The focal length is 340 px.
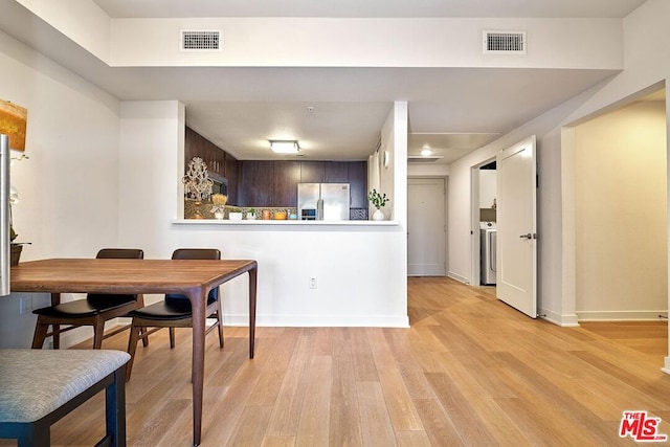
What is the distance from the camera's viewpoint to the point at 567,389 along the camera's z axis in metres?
1.94

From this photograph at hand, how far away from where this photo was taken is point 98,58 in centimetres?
242

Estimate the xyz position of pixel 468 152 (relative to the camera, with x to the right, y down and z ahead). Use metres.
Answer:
(2.16, -1.15, 5.43)

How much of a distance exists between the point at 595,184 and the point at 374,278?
2.47 meters

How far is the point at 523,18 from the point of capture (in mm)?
2510

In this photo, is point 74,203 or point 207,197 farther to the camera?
point 207,197

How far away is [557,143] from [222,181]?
440 cm

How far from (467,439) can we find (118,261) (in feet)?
7.13

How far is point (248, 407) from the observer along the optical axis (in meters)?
1.74

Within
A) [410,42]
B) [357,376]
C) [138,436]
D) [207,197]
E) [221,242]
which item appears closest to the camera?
[138,436]

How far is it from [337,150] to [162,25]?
3.22 m

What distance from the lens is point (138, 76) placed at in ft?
8.86

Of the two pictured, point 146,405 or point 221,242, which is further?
point 221,242

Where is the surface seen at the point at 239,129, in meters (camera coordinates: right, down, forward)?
(-1.22, -1.20, 4.28)

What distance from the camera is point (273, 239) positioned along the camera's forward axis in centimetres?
320

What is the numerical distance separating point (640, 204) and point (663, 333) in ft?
4.18

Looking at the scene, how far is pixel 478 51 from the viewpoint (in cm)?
249

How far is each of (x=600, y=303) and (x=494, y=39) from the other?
282cm

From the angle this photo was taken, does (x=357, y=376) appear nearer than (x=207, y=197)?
Yes

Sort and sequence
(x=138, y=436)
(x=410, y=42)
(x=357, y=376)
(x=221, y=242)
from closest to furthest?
(x=138, y=436) → (x=357, y=376) → (x=410, y=42) → (x=221, y=242)

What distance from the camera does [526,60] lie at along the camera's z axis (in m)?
2.50

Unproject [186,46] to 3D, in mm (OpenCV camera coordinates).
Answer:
(-1109, -1325, 2516)

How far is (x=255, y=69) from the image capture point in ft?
8.36
